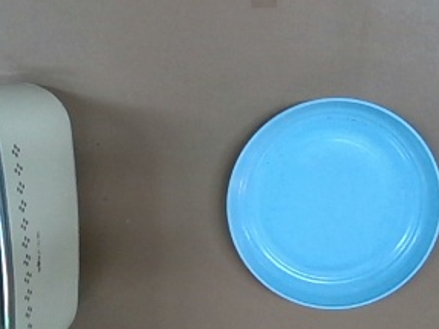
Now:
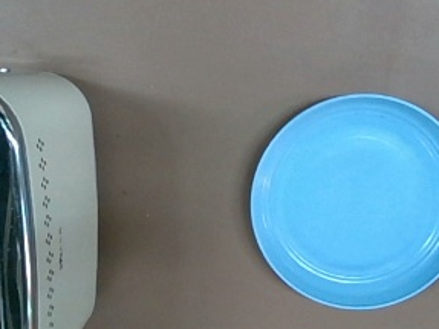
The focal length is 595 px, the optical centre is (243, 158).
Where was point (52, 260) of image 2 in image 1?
[30, 263]
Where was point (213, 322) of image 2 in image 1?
[194, 325]
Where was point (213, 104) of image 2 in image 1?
[189, 111]
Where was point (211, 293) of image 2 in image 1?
[192, 296]
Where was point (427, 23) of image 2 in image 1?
[395, 29]
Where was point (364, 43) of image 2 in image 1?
[334, 49]
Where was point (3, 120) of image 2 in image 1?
out of view
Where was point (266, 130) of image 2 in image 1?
[242, 136]
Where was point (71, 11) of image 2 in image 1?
[49, 24]
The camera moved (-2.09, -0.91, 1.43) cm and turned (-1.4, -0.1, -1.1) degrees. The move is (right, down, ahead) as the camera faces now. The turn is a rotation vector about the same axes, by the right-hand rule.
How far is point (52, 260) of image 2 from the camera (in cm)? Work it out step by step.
In image 1: (30, 263)
Lens distortion: small
With the camera's turn undone = (30, 263) rotated by (1.4, 0.1, 1.1) degrees = (30, 244)
Disparity in x = 30 - 52 = -22 px
Pixels from centre = 30 - 243 = -213 px
Depth = (focal length * move right - pixels from centre * move ahead) / disparity = (595 * (-2.09) - (-213) * 1.43) / (-22) = (-1243.55 - (-304.59)) / (-22) = -938.96 / (-22) = 42.7 cm
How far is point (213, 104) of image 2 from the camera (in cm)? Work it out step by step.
In image 1: (189, 111)
Lens distortion: small
With the camera's turn undone = (189, 111) rotated by (1.4, 0.1, 1.1) degrees = (191, 95)
Disparity in x = 191 - 213 = -22 px
Pixels from centre = 191 - 243 = -52 px
Depth = (focal length * move right - pixels from centre * move ahead) / disparity = (595 * (-2.09) - (-52) * 1.43) / (-22) = (-1243.55 - (-74.36)) / (-22) = -1169.19 / (-22) = 53.1 cm
